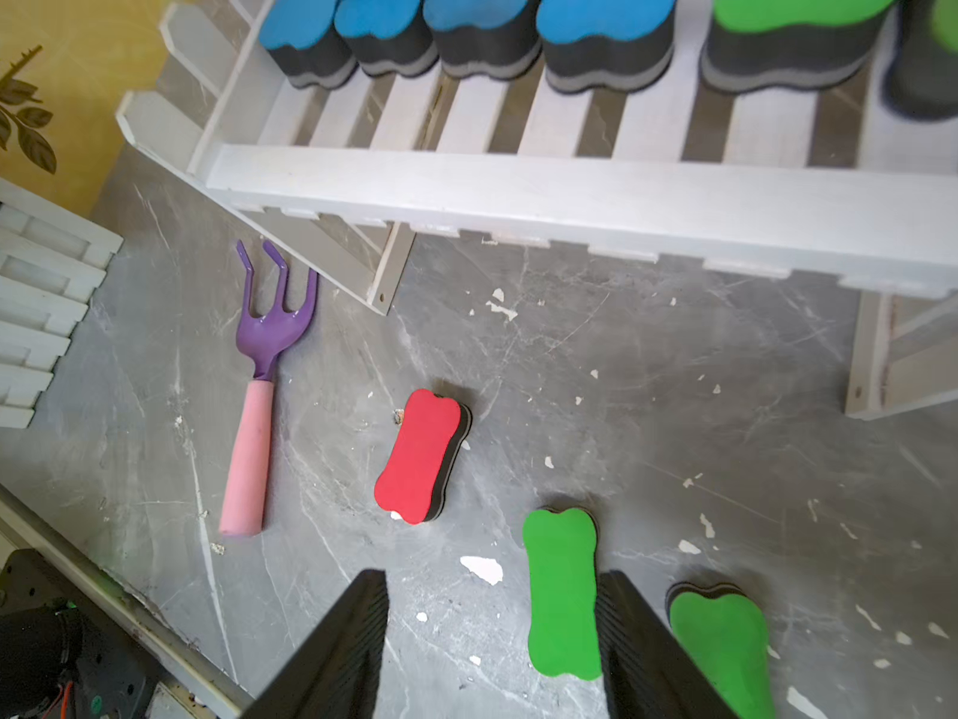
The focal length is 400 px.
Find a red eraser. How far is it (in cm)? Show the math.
Location: (437, 420)
Endpoints: (393, 448), (450, 468)
Size in the image = sqrt((450 - 393)**2 + (468 - 448)**2) = 60 px
Real size ~ 3.7 cm
Depth = focal length * real size / size in the image = 400 * 3.7 / 60 = 24.7 cm
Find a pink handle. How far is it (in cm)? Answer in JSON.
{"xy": [242, 515], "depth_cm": 27.3}
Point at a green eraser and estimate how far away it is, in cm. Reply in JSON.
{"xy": [557, 532], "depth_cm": 20.9}
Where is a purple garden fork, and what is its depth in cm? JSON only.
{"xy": [266, 335], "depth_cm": 32.2}
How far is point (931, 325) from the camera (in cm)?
16.4
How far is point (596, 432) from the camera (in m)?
0.23
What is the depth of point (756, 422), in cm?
21.1
